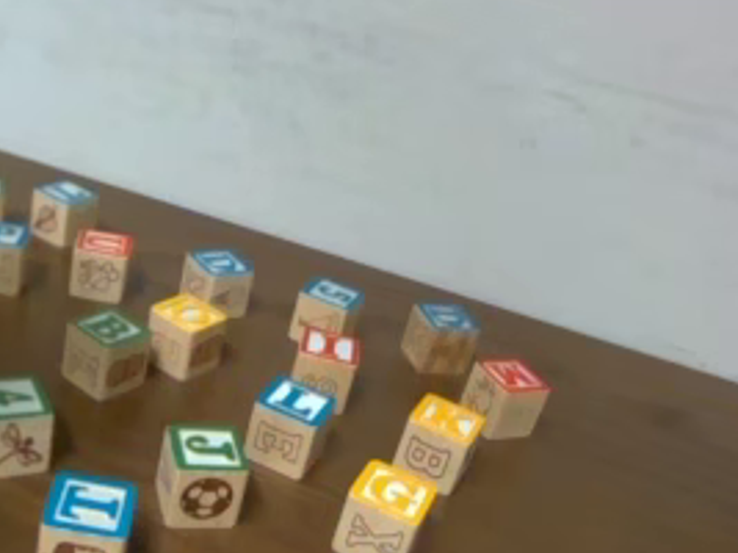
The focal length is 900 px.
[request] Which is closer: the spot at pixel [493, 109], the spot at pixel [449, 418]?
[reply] The spot at pixel [449, 418]
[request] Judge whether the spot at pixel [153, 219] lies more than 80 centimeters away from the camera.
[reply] Nope
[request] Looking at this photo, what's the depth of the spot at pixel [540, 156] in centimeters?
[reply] 60.3 centimeters
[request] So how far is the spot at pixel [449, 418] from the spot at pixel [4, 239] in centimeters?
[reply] 25.4 centimeters
